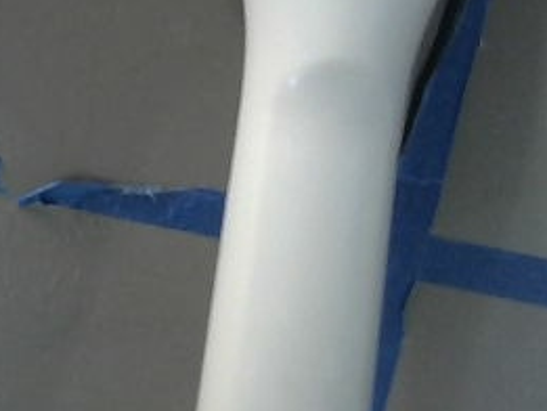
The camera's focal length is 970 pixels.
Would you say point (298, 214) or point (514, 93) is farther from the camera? point (514, 93)
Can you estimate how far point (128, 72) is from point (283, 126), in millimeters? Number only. 69
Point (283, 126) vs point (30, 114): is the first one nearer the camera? Yes.
